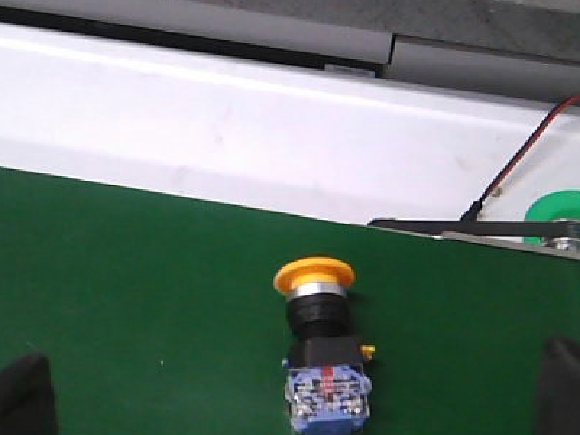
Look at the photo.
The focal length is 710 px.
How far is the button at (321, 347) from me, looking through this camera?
307 millimetres

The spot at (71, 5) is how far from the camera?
542 millimetres

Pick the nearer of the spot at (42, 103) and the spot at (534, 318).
the spot at (534, 318)

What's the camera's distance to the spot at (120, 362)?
329 millimetres

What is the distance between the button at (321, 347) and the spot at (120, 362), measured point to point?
95 millimetres

